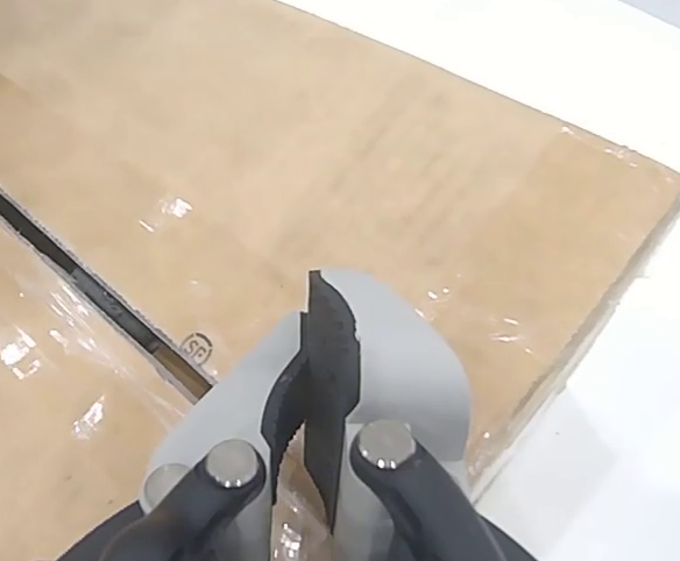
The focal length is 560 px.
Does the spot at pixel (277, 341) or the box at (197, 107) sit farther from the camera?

The box at (197, 107).

